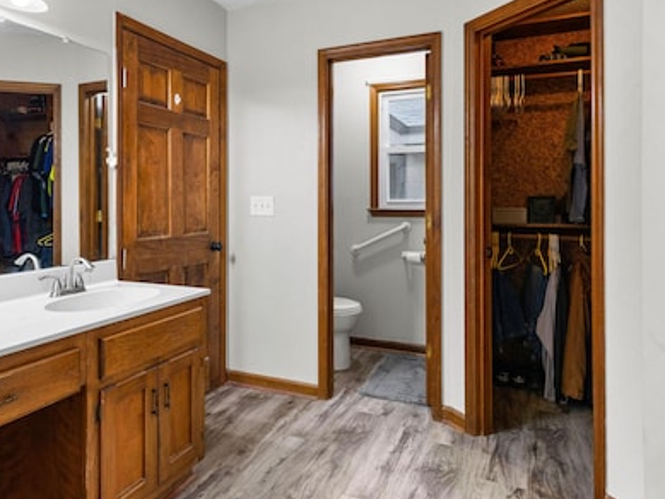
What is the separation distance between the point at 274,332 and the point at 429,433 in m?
1.07

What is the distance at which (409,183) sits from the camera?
12.8ft

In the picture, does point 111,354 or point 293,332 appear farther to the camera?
point 293,332

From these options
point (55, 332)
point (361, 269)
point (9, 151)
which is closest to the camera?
point (55, 332)

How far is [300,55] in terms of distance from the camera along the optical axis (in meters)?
2.84

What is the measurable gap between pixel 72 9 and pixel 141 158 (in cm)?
72

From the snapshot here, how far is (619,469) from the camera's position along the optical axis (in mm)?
1926

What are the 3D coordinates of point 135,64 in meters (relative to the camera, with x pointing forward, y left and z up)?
(2.25, 0.98, 0.92)

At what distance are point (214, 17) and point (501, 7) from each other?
169 cm

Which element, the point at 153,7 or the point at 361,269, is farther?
the point at 361,269

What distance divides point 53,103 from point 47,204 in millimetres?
429

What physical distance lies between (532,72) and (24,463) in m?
3.22

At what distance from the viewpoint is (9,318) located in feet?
5.05

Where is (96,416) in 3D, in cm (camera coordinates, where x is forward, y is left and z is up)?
(155, 76, -53)

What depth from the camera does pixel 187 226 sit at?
273cm

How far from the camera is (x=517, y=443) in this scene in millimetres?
2550

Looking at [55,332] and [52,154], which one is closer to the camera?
[55,332]

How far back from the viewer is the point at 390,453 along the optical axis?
2424mm

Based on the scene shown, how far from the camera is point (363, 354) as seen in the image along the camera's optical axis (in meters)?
3.92

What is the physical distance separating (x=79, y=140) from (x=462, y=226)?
1884 mm

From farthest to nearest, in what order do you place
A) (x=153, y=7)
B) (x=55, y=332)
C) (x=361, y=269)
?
(x=361, y=269)
(x=153, y=7)
(x=55, y=332)

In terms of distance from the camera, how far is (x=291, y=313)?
3016 millimetres

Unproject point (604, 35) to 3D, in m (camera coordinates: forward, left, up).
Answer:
(1.80, -1.02, 0.81)
